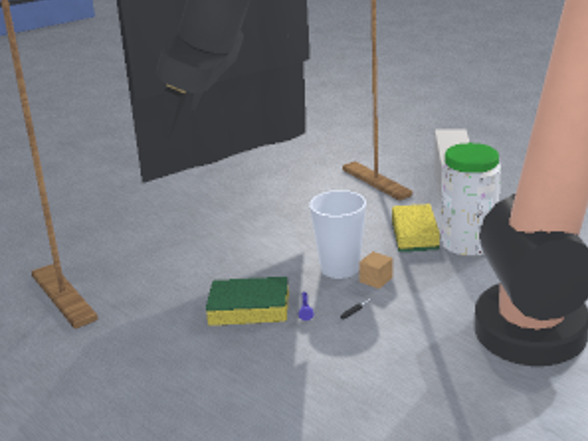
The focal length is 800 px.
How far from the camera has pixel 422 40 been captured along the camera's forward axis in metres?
2.16

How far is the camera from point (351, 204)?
1.14 m

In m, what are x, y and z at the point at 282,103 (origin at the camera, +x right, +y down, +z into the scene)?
(-0.018, -0.177, 1.225)

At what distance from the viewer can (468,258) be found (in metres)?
1.16

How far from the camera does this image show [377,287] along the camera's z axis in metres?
1.10

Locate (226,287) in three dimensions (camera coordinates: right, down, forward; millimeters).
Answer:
(-85, 87, 1085)

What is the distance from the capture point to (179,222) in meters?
1.31

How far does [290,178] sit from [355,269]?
33.7 centimetres

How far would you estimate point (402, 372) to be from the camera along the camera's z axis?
948 mm

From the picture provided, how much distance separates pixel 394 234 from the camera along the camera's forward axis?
122.3 centimetres

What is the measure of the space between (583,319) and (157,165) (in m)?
0.61

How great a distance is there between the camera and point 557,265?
2.880ft

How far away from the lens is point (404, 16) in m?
2.40

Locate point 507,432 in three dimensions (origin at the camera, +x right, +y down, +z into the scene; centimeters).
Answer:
(22.6, 22.5, 84.9)
